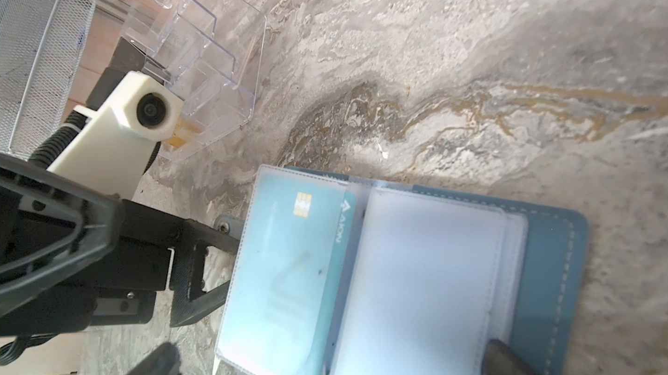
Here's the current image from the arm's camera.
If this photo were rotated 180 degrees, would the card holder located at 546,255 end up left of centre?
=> yes
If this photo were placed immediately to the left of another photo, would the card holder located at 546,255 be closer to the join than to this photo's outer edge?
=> yes
